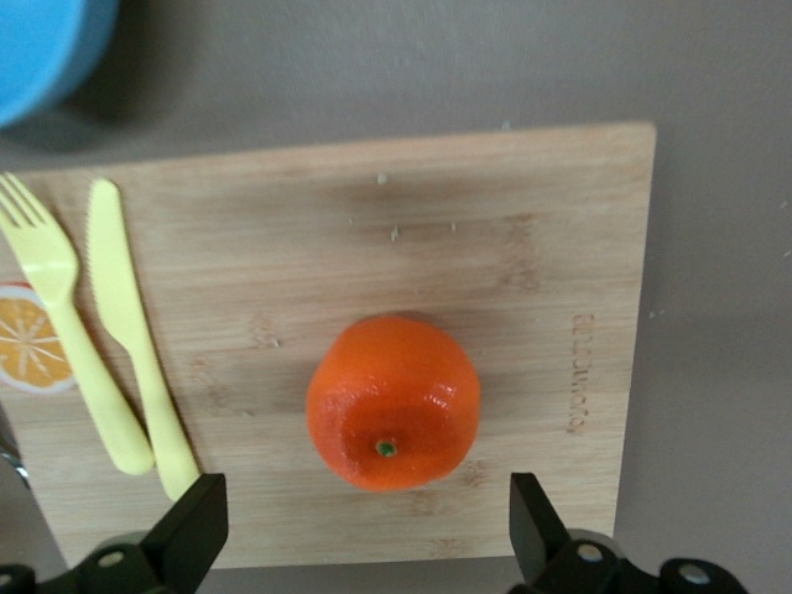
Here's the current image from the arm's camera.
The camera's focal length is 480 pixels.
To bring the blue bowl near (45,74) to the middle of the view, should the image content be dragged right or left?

Right.

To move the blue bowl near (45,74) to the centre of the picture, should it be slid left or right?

Right.

